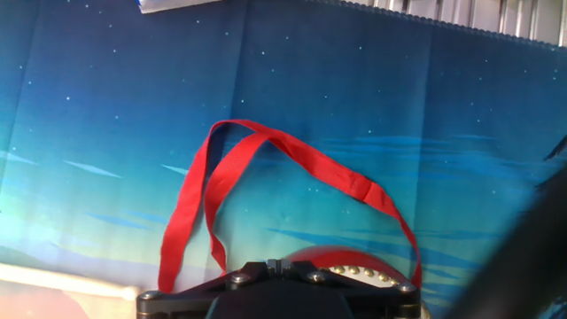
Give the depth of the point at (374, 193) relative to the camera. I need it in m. 0.444
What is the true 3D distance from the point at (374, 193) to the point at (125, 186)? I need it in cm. 26.7
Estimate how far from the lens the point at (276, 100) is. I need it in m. 0.443
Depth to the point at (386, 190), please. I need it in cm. 45.2
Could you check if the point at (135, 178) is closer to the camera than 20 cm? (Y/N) N
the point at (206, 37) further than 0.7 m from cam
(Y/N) N
